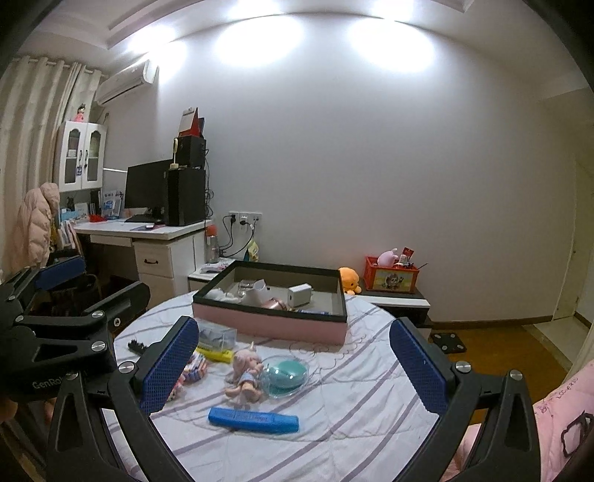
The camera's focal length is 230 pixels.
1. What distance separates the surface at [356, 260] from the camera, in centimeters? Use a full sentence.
The distance from the camera to the surface at [356, 260] is 154 cm.
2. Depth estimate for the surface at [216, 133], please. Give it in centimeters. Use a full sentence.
The surface at [216, 133] lies at roughly 145 cm from the camera.
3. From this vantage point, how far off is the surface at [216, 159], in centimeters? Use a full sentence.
The surface at [216, 159] sits 150 cm from the camera.
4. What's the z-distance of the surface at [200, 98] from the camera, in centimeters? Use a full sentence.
Relative to the camera, the surface at [200, 98] sits at a depth of 139 cm.
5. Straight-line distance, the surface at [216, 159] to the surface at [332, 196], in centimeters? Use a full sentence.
A string stretched from the surface at [216, 159] to the surface at [332, 196] would measure 88 cm.
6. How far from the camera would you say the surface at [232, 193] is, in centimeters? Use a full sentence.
The distance from the camera to the surface at [232, 193] is 154 cm.
